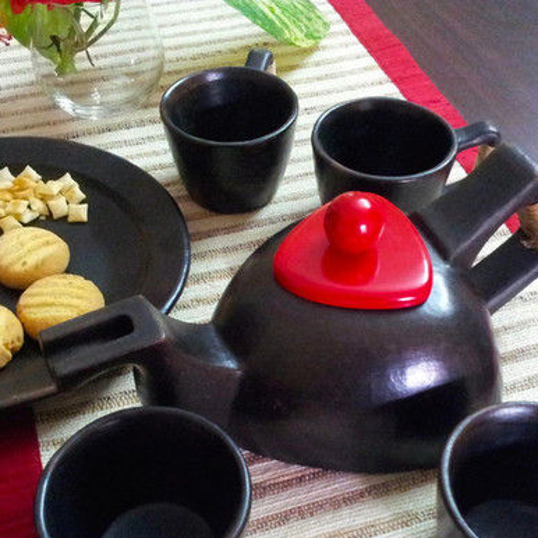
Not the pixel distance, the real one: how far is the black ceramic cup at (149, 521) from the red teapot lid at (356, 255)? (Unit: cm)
Roughly 14.0 cm
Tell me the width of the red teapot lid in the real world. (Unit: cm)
Roughly 6.3 cm
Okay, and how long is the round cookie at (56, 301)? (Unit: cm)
Roughly 3.9 cm
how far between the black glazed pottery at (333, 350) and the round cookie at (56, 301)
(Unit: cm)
Roughly 14.9 cm
